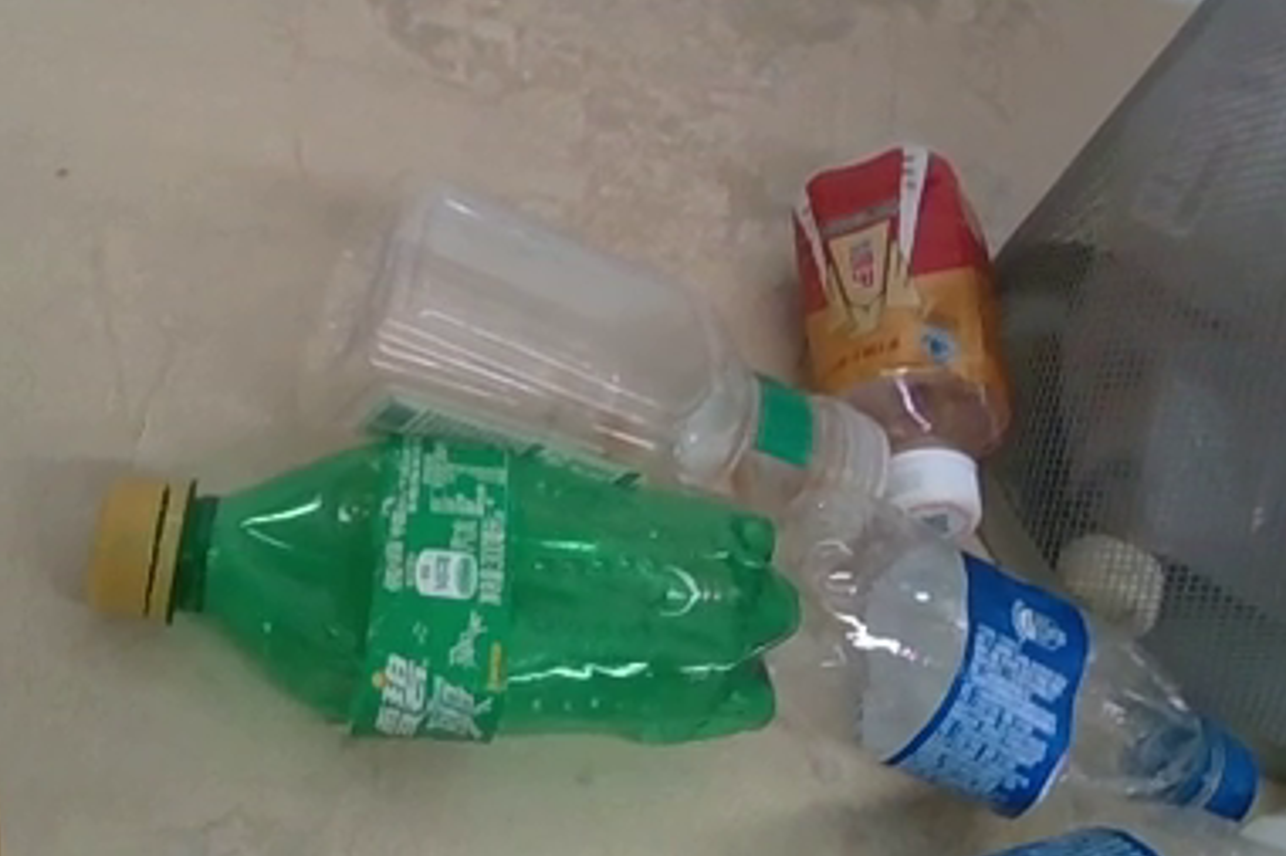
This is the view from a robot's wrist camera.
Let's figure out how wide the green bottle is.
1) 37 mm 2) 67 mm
2) 67 mm
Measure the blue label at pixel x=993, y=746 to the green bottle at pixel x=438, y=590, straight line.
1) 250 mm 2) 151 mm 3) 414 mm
2) 151 mm
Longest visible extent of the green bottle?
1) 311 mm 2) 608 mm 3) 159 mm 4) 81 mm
3) 159 mm
